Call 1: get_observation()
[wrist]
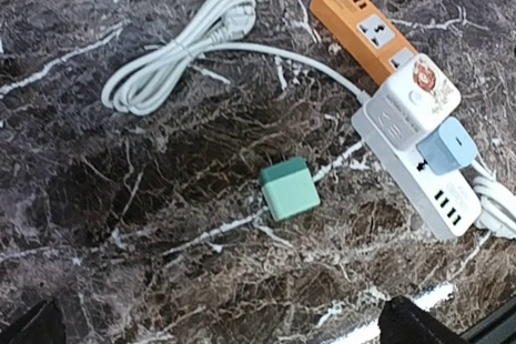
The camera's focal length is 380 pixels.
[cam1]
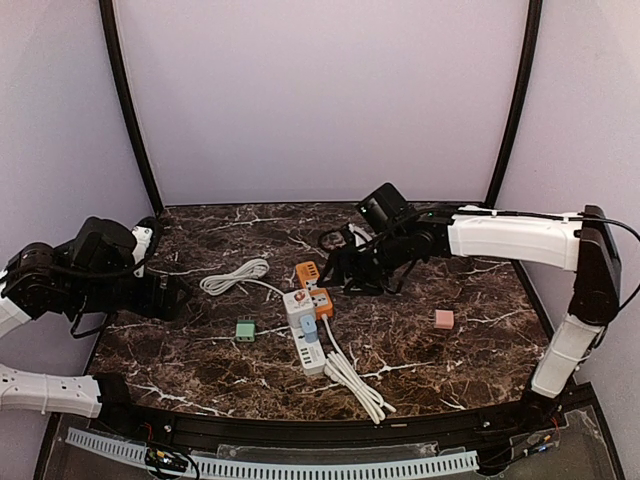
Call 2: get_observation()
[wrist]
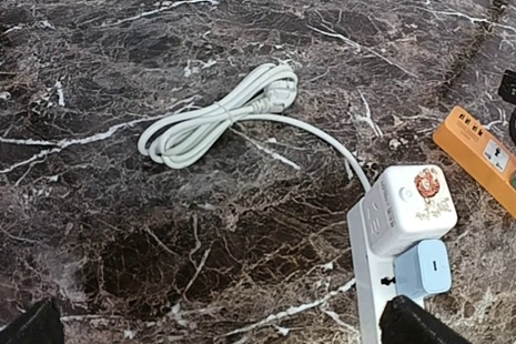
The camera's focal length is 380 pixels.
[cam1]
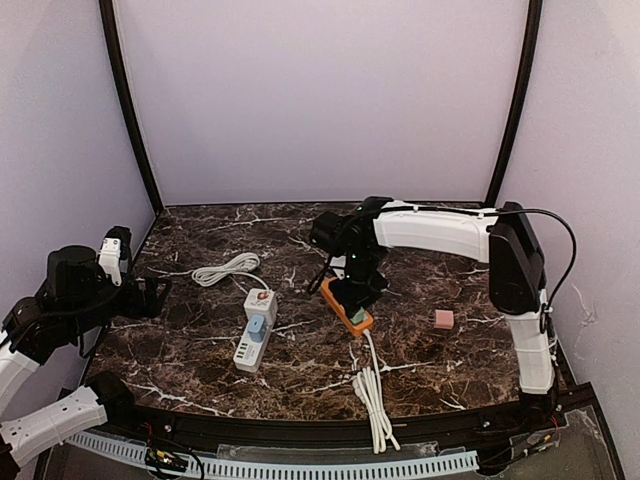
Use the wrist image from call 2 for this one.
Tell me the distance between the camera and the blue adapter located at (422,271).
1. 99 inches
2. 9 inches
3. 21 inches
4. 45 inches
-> 2
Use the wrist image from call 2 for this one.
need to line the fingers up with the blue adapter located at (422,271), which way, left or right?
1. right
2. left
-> 1
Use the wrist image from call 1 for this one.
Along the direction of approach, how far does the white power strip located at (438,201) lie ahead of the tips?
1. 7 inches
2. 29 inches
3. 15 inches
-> 1
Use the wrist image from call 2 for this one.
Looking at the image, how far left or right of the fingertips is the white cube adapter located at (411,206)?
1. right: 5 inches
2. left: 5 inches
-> 1
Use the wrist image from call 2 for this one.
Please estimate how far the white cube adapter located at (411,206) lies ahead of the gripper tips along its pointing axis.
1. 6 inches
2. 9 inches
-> 1
